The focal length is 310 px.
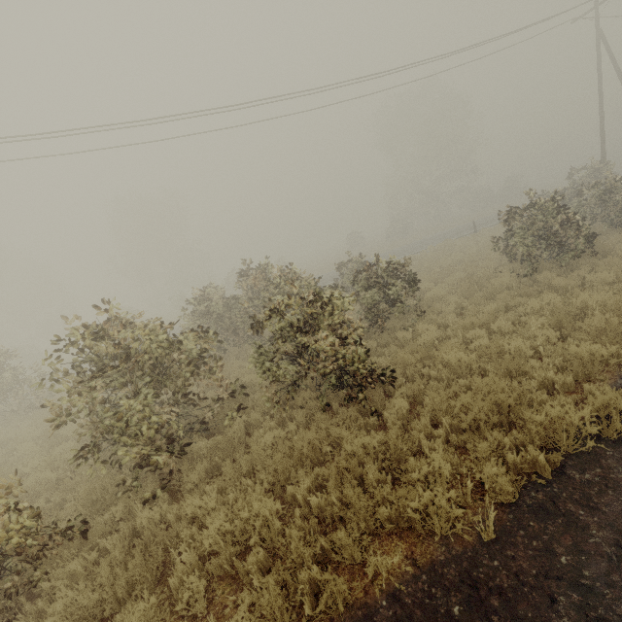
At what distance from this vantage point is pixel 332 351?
256 inches

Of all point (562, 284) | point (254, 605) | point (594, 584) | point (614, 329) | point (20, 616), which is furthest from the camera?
point (562, 284)

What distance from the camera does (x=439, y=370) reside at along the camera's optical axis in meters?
6.84

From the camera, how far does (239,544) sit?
15.2ft

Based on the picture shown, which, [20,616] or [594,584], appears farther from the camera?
[20,616]

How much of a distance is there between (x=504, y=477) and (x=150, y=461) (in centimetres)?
586

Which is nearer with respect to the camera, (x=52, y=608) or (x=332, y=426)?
(x=52, y=608)

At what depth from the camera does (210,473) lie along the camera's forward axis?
636 cm

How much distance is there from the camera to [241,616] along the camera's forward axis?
3.39m

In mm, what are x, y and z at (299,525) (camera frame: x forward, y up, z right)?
(4191, -2888, -151)

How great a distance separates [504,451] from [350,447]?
7.06 feet

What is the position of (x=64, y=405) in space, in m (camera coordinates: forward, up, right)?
(14.29, -4.35, -11.32)

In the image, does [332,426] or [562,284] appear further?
[562,284]

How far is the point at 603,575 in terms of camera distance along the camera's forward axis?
9.96 ft

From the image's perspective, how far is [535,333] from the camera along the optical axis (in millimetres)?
6906

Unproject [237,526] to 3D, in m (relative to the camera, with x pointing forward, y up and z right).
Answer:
(4.38, -3.03, -1.03)

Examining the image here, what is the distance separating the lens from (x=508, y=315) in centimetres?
873

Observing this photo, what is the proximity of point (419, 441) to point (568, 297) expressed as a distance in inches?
243

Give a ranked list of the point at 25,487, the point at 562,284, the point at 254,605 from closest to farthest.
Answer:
the point at 254,605, the point at 25,487, the point at 562,284

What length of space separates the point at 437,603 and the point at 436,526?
2.52 ft

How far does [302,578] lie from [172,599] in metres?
2.02

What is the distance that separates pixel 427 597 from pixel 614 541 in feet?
6.72
